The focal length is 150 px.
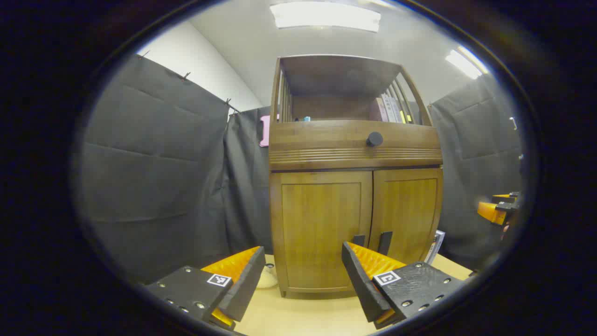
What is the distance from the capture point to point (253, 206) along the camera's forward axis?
1257mm

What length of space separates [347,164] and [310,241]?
0.30 metres

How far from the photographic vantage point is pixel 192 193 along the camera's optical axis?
3.155 feet

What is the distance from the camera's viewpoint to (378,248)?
14.87 inches

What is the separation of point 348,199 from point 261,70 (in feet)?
8.02

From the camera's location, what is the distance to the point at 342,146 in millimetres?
443

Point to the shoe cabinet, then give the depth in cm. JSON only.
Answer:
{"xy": [354, 186], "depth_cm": 42.9}

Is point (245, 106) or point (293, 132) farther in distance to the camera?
point (245, 106)

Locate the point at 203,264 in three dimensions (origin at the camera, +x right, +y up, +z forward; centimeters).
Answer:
(-78.7, -88.5, 80.4)

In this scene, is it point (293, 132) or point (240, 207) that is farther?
point (240, 207)

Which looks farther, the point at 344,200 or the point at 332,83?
the point at 332,83

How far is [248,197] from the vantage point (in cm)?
128.2

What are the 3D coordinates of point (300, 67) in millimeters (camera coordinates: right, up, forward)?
(14, 651, 647)

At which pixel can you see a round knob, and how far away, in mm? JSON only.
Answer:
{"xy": [374, 138], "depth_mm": 394}

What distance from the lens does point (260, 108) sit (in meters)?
1.52

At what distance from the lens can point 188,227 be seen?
836mm

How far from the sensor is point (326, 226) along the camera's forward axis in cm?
42.7

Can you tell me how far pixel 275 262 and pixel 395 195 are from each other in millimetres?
481

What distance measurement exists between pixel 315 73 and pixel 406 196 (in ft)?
2.75
